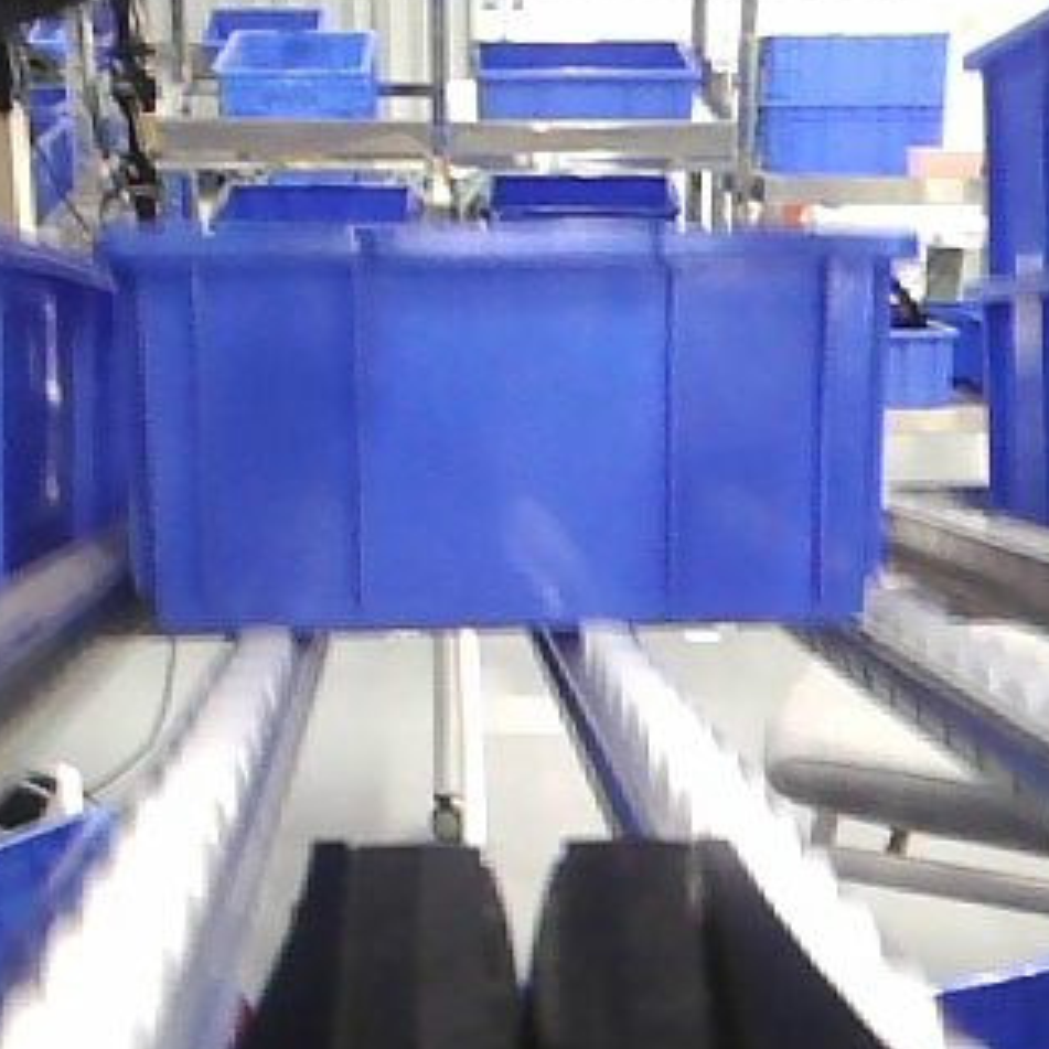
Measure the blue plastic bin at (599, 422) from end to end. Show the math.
Actual size ≈ 32.2 cm
Edges: (139, 429), (877, 419)
Size in pixels = √((877 - 139)² + (429 - 419)²) = 738 px
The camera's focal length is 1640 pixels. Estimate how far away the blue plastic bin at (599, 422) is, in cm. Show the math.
Depth = focal length × actual size / size in pixels = 1640 × 32.2 / 738 = 71.6 cm
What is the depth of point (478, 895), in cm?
10.7
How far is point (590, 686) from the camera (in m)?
0.623
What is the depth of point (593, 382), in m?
0.708
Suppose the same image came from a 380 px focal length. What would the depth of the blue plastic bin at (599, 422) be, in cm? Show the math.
Depth = focal length × actual size / size in pixels = 380 × 32.2 / 738 = 16.6 cm
